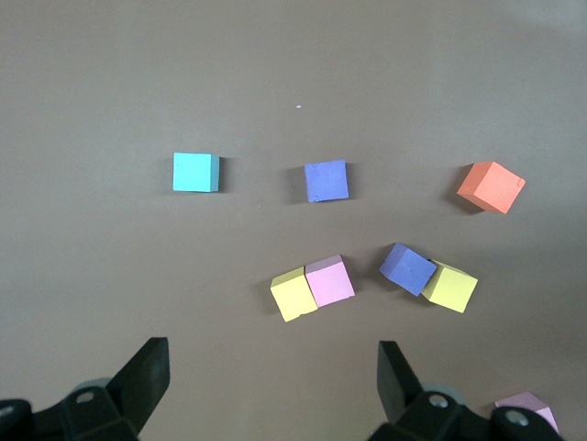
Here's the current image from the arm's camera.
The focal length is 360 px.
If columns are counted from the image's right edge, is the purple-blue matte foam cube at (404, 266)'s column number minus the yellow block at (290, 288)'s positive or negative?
Negative
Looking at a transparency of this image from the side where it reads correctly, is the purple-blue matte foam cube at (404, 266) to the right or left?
Right
